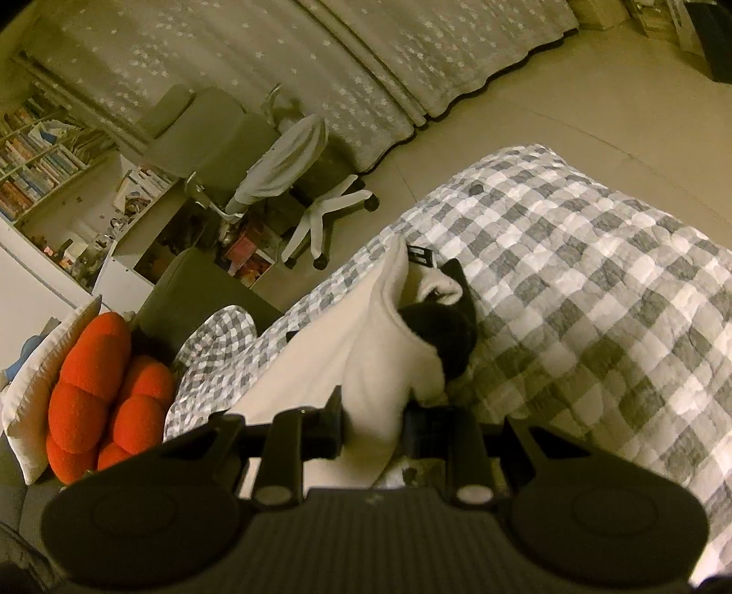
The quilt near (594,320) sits 14.6 cm from the camera.
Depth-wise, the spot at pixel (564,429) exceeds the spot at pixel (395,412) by 2.0 cm.
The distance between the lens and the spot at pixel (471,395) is 17.2 cm.
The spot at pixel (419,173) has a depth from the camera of 133.4 cm.
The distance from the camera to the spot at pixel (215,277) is 71.0 cm.
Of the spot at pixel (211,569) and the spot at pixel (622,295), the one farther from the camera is the spot at pixel (622,295).
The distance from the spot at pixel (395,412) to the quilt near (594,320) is 11.3 cm.
